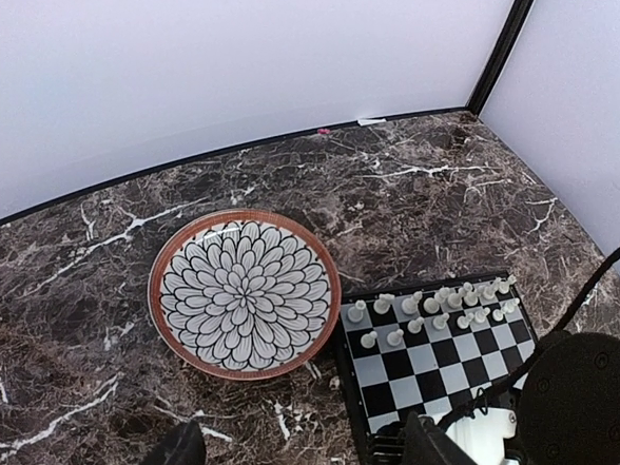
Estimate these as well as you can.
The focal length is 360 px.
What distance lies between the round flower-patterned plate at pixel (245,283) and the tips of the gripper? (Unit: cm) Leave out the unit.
32.1

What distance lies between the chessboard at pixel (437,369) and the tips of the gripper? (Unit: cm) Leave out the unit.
32.2

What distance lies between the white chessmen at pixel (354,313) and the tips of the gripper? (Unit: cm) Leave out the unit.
30.0

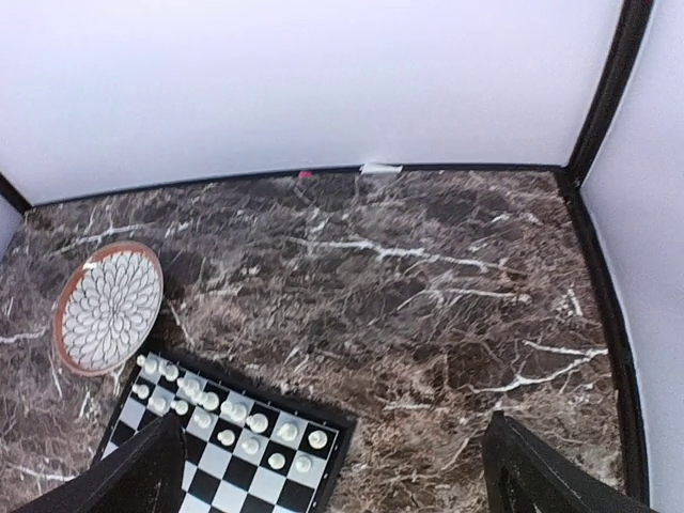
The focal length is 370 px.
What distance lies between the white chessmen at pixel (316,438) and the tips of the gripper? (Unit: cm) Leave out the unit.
27.4

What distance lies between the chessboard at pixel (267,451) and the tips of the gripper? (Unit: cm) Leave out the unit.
29.2

